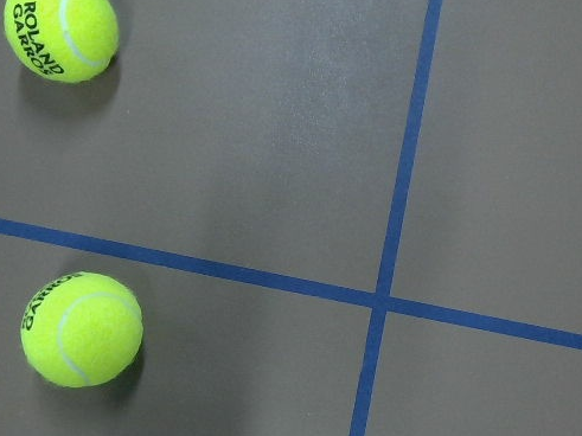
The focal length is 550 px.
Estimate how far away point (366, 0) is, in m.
0.399
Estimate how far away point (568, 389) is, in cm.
36.9
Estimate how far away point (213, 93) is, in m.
0.387
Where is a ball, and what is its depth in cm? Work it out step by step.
Pixel: (83, 322)
Opposite edges: (72, 274), (91, 385)
Apparent size = sqrt((91 - 72)^2 + (385 - 274)^2) = 113 px
Physical size ≈ 6.5 cm
Distance = focal length * physical size / apparent size = 550 * 6.5 / 113 = 31.6 cm
